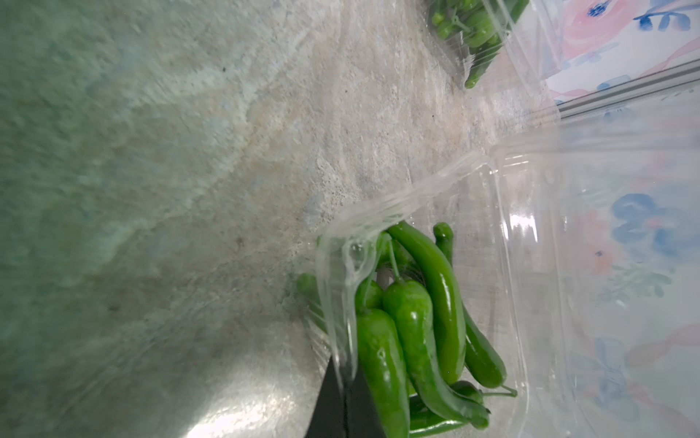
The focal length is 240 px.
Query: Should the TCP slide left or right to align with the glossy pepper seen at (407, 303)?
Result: right
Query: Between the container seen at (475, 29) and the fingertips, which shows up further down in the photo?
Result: the fingertips
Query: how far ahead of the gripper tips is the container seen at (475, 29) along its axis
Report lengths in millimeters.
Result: 185 mm
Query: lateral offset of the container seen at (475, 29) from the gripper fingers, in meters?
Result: right: 0.11 m
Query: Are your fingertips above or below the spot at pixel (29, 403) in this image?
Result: above
